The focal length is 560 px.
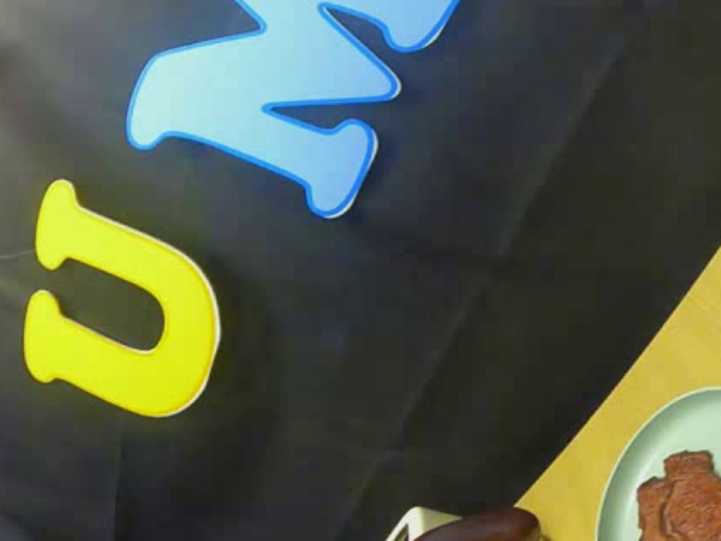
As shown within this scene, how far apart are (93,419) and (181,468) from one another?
162mm

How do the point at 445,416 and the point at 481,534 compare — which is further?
the point at 445,416

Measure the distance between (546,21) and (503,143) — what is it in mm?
151

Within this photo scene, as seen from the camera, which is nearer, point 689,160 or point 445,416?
point 689,160

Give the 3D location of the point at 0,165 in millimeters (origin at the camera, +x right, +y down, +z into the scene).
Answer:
(-499, -188, 635)

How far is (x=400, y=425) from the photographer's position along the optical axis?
64.9 centimetres

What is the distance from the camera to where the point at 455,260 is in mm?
573

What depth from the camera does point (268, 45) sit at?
53.0cm

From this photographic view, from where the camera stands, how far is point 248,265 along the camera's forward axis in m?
0.620

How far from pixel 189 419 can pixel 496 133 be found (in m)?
0.558

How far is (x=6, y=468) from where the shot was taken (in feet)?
2.426

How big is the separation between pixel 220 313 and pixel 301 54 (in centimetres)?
34.7

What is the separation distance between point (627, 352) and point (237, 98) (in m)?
0.535

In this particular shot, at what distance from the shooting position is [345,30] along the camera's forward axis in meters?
0.511

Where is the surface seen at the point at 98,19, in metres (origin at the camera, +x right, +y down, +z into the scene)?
(-0.322, -0.356, 0.548)

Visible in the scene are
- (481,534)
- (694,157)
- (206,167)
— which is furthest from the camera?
(206,167)

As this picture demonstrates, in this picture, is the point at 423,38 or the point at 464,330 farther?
the point at 464,330

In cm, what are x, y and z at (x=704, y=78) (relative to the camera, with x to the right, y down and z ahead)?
(32.9, -23.8, 44.6)

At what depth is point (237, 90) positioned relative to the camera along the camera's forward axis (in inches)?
21.73

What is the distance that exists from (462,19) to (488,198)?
210 mm

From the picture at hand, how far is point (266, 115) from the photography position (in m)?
0.557

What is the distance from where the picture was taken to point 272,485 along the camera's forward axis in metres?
0.707

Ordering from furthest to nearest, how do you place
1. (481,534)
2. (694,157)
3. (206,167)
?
(206,167)
(694,157)
(481,534)
